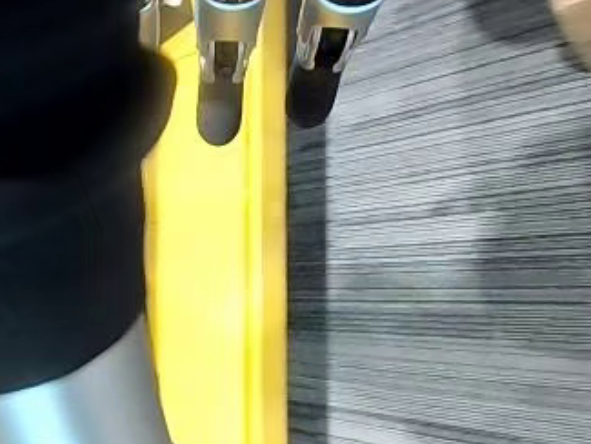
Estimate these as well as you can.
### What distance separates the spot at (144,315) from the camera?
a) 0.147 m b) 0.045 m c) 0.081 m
c)

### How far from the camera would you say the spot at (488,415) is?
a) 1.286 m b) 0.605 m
b)

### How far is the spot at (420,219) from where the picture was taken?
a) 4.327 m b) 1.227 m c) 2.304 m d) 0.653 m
d)

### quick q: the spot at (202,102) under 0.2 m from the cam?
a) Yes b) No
a)

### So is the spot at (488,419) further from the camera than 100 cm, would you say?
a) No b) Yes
a)

